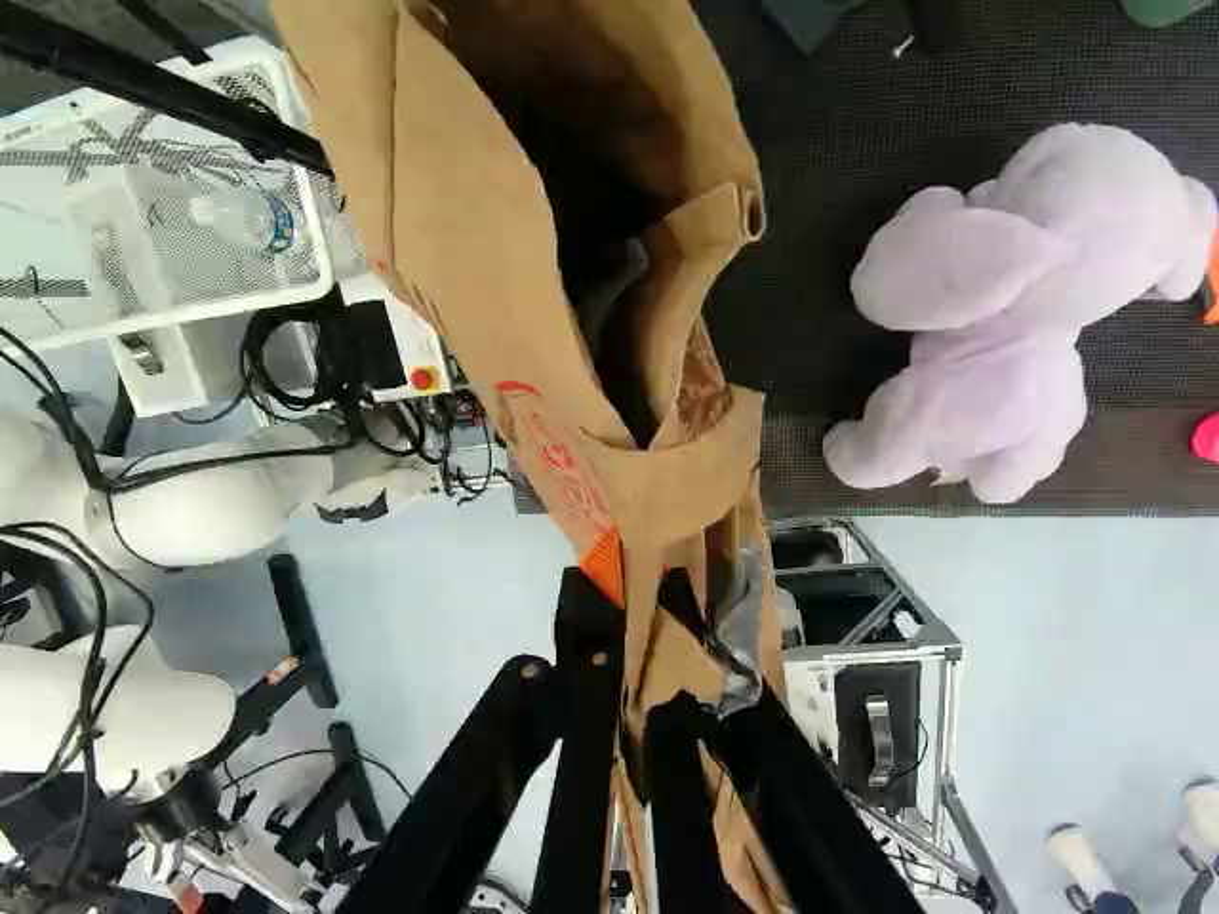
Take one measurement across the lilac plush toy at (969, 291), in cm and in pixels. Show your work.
True size: about 18.7 cm
Edge pixels: (886, 226), (1083, 380)
Size in pixels = sqrt((1083 - 886)^2 + (380 - 226)^2) = 250 px
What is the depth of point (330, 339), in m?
0.660
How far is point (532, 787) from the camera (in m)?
1.594
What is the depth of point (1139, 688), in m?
1.128
